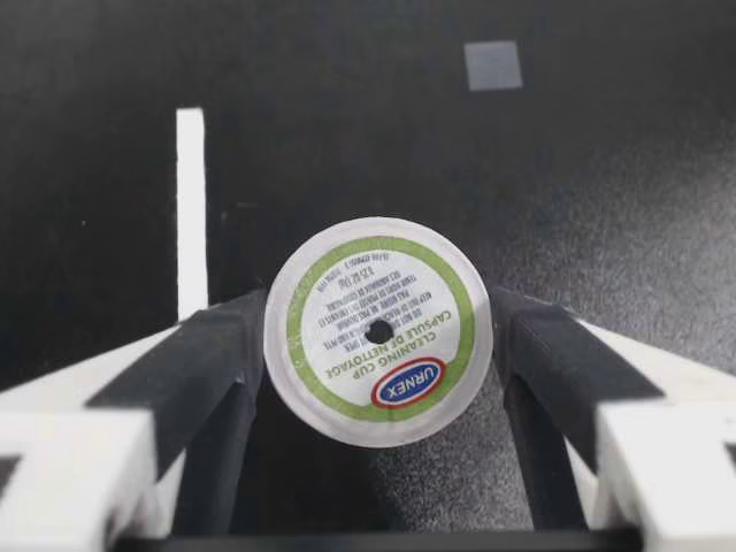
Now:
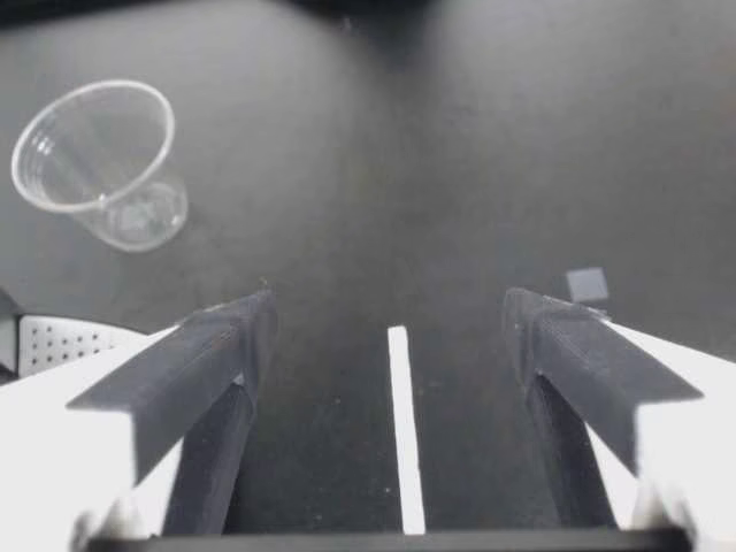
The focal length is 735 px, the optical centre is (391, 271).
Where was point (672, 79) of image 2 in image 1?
out of view
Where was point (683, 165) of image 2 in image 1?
out of view
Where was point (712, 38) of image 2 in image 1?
out of view
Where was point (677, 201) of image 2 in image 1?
out of view
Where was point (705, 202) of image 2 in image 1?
out of view
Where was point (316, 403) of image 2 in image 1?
[48, 224]
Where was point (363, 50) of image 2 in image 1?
out of view
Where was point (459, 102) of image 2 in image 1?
out of view
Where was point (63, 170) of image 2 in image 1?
out of view
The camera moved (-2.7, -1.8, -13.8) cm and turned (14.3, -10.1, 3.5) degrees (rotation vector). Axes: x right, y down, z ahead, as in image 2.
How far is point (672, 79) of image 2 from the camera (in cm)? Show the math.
Same point in image 1: out of view, so can't triangulate
Estimated depth ≈ 45.8 cm
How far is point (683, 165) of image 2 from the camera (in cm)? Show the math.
Same point in image 1: out of view, so can't triangulate
Estimated depth ≈ 42.5 cm
